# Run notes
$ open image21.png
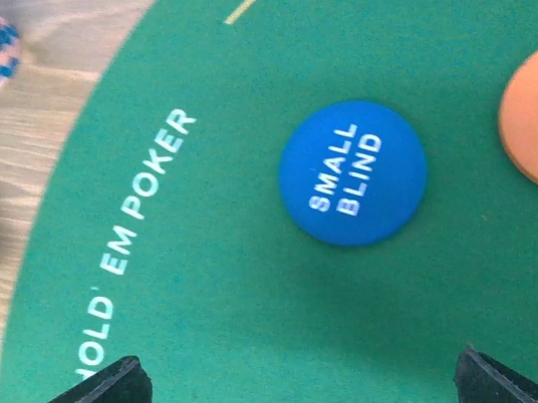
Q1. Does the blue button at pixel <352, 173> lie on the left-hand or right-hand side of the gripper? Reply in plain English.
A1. Compared with the jaws, the blue button at pixel <352, 173> is off to the right.

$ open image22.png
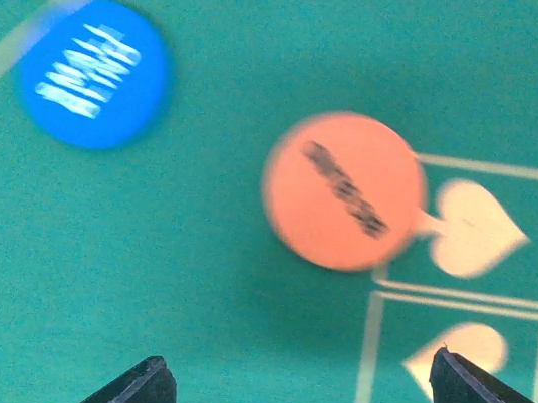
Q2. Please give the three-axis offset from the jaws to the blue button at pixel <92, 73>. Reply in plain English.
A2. In the end effector's own frame, reaching the blue button at pixel <92, 73> takes a move of 7.0 centimetres to the left, 6.5 centimetres up and 6.9 centimetres forward.

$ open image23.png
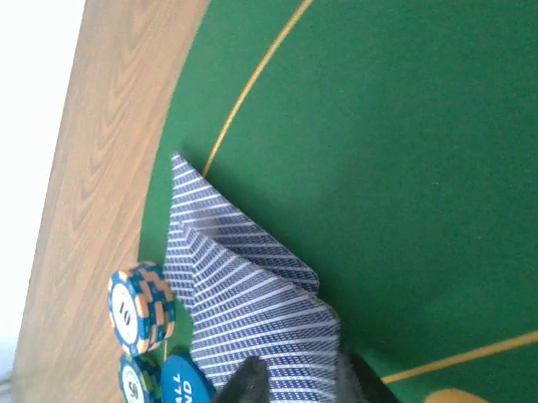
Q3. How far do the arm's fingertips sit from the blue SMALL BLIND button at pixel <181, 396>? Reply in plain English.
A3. The distance separating the blue SMALL BLIND button at pixel <181, 396> from the fingertips is 10.4 centimetres.

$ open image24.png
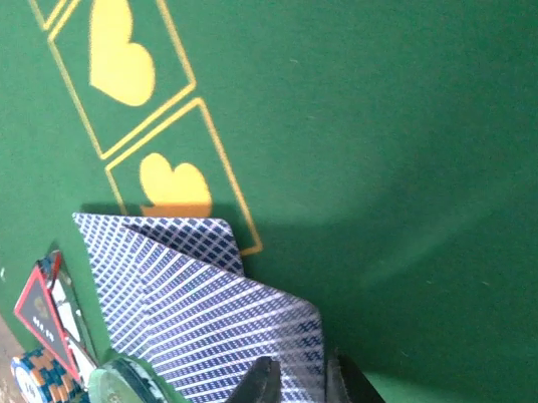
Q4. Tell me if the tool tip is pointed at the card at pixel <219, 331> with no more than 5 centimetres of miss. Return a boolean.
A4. True

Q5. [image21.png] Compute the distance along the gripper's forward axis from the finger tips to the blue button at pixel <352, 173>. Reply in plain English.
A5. Counting only the direction the gripper points, the blue button at pixel <352, 173> is ahead of the jaw tips by 5.4 centimetres.

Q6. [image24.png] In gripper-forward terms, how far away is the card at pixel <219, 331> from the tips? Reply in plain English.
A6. The fingertips would come level with the card at pixel <219, 331> after a forward move of 2.2 centimetres.

